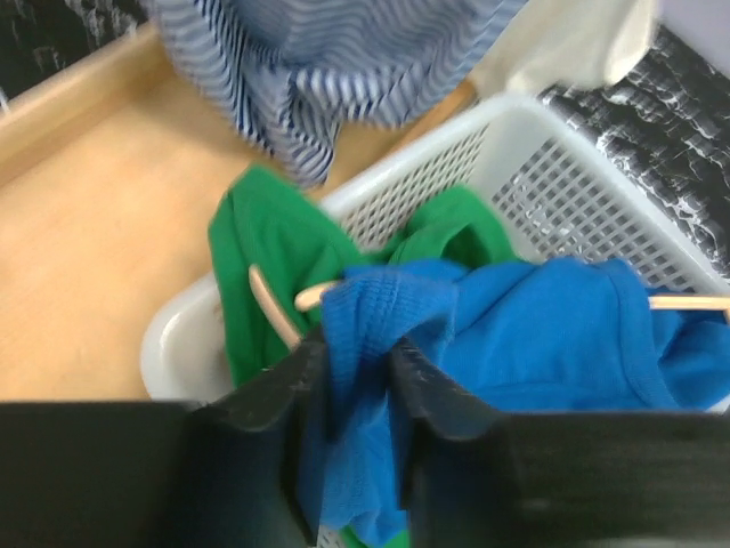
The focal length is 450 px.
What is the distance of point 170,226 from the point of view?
0.36 meters

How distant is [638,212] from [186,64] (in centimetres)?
34.7

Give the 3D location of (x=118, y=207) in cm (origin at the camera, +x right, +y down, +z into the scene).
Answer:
(-20.1, -5.7, 35.7)

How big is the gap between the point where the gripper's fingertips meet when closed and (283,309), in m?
0.10

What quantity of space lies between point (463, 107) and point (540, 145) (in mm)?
92

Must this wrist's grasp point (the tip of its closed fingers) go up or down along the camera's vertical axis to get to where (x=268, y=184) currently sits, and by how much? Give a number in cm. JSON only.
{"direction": "up", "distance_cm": 7.5}

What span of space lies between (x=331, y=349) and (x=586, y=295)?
0.21 metres

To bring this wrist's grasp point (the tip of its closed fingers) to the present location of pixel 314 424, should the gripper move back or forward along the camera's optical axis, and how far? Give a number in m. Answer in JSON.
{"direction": "back", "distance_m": 0.054}

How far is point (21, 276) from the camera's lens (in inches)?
12.74

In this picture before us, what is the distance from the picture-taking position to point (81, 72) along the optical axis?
1.124 feet

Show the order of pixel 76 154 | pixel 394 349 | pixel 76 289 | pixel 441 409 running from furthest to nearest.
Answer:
pixel 76 154 > pixel 76 289 > pixel 394 349 > pixel 441 409

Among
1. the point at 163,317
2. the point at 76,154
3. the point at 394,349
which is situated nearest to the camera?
the point at 394,349

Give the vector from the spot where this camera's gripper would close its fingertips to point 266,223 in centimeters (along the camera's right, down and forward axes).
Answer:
(-5.5, -5.1, 10.4)

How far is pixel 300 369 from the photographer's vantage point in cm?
10.0

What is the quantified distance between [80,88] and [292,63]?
0.17 meters

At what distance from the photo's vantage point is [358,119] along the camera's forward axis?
1.091 ft

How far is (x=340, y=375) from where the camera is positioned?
0.12 metres

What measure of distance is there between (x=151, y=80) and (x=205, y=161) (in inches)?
3.55

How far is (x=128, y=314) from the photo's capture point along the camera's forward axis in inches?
12.95

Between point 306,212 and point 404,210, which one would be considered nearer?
point 306,212

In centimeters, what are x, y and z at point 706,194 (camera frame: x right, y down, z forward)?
(38.8, -9.5, 50.1)

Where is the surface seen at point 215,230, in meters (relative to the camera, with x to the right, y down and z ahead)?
(-0.089, -0.028, 0.261)

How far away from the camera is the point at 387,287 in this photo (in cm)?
12.8

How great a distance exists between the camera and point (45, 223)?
1.117ft

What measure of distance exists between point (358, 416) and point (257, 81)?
0.29m

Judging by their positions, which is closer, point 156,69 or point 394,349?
point 394,349
